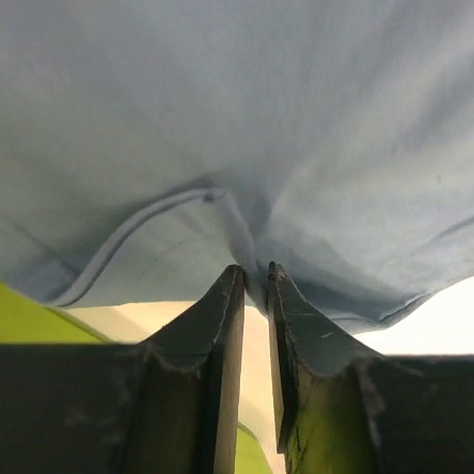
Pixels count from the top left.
Find the left/right offset of the cloth seen at (126,130) relative to the tips of the gripper. left by 4.5 centimetres
How far should I advance the hand so its fingertips are level with the cloth seen at (126,130)? approximately 3.6 centimetres
